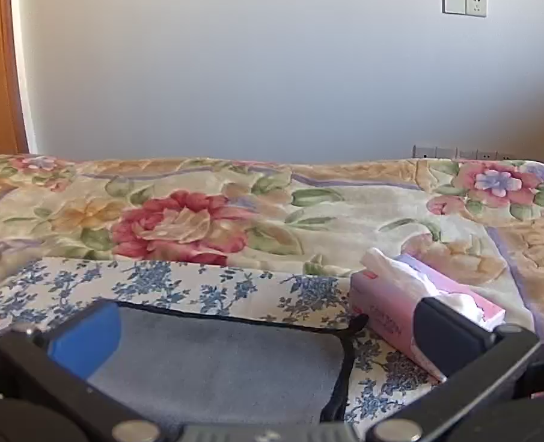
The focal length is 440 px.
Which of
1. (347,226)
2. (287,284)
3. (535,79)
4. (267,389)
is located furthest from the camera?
(535,79)

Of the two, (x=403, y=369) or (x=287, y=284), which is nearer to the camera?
(x=403, y=369)

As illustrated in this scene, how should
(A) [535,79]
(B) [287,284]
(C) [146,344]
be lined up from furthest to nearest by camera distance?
1. (A) [535,79]
2. (B) [287,284]
3. (C) [146,344]

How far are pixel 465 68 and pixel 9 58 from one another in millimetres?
1958

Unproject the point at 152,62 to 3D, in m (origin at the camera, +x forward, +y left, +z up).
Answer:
(1.698, 0.491, 0.647)

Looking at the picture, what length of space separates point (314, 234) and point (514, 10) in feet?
4.254

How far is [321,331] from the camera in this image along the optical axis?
1.557 feet

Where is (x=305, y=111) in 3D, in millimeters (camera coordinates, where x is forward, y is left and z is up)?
(1675, -128, 420)

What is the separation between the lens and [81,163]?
107.8cm

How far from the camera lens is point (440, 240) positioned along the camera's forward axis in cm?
69.2

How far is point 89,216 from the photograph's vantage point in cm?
82.2

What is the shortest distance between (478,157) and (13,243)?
1595 millimetres

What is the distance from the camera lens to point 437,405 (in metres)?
0.063

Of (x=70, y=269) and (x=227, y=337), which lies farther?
(x=70, y=269)

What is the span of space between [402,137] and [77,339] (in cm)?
167.7

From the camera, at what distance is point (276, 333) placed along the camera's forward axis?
472 mm

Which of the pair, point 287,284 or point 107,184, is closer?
point 287,284

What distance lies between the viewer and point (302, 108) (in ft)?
5.484

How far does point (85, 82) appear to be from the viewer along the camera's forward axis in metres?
1.785

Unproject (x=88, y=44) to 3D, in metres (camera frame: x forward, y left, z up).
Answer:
(1.702, 0.796, 0.757)

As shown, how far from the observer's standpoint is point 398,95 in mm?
1580

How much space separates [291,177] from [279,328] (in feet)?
1.661

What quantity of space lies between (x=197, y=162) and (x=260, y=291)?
0.544 m
